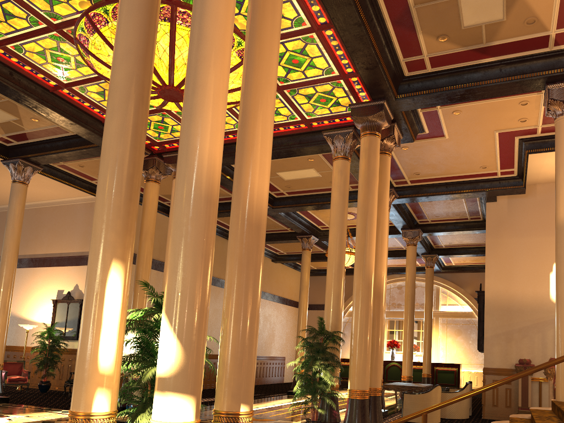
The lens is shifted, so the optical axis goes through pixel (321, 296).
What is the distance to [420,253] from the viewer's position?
20.0 meters

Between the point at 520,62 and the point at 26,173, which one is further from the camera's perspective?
the point at 26,173

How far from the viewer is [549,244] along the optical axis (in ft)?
41.4

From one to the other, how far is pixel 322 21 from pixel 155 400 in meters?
5.86

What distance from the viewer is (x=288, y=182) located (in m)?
13.3

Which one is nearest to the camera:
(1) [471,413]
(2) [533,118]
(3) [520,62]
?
(3) [520,62]

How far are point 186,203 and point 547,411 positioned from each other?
6.01 meters

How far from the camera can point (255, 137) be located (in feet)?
14.9

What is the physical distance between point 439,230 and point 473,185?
408cm

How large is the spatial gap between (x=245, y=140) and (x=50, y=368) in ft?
42.1

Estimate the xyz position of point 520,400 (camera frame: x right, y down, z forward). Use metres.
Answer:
(5.07, 2.59, 12.00)

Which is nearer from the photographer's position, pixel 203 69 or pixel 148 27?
pixel 203 69

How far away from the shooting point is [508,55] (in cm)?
743

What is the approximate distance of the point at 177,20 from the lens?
6651mm

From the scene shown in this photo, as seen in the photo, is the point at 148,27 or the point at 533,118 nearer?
the point at 148,27

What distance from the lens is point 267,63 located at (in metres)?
4.67

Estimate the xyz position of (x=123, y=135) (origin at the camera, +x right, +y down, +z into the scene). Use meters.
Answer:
(-1.69, -1.37, 4.07)

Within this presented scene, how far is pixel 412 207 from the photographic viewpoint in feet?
49.3

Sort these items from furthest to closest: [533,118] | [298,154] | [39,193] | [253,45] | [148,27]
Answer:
1. [39,193]
2. [298,154]
3. [533,118]
4. [253,45]
5. [148,27]

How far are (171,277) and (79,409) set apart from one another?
1299mm

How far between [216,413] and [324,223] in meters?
13.5

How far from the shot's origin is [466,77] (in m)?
7.83

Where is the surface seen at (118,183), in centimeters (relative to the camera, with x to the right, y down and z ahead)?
(-170, -96, 403)
